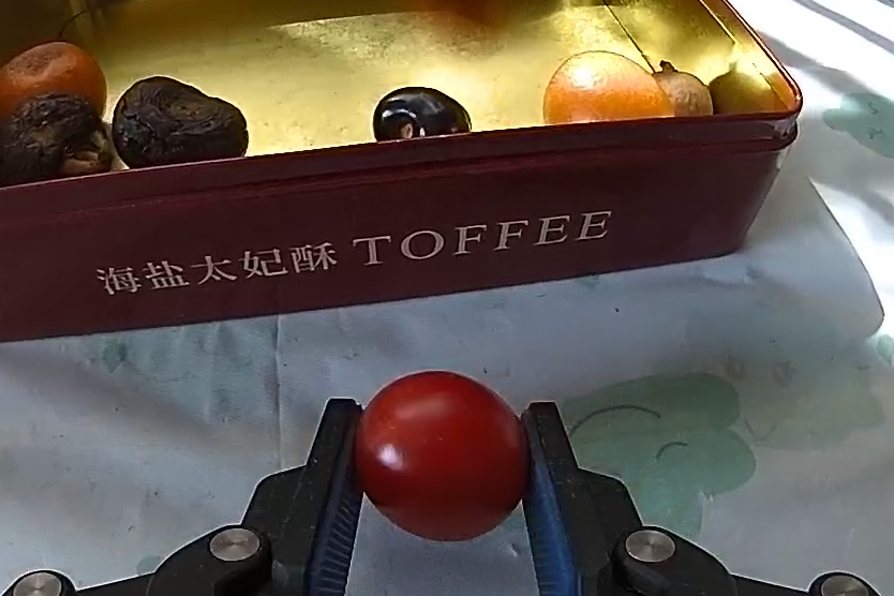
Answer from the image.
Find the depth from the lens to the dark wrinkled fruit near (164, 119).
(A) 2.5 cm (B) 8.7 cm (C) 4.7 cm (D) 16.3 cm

D

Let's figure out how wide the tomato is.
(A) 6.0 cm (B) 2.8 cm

B

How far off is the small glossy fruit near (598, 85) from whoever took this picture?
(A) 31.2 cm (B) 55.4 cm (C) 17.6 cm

C

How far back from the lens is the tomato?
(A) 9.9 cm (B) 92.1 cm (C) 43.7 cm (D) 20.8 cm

A

